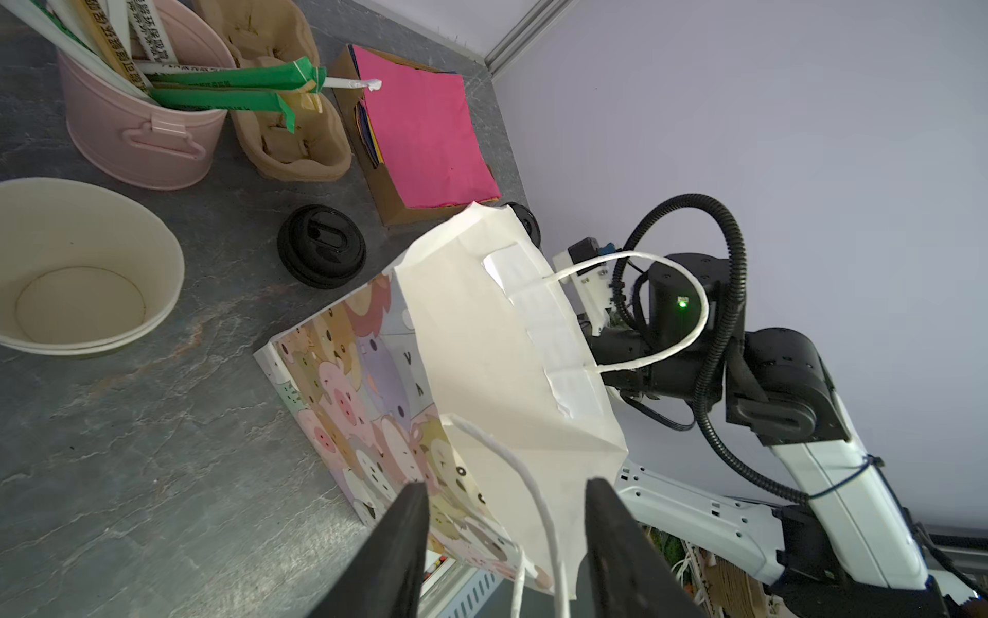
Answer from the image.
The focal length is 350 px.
- Which way should the gripper move sideways to bump into the black lid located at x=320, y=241, right or left, from the camera's view?
- left
- To approach the black lid from its side facing away from the gripper, should you come in from the left or right, in the camera's view?
- left
- Were the photo reflected across its vertical midline, where would the bucket located at x=90, y=256 end up, right or left?
- right
- Which direction, right or left, would a camera pan that heads away from the bucket located at x=90, y=256?
- right
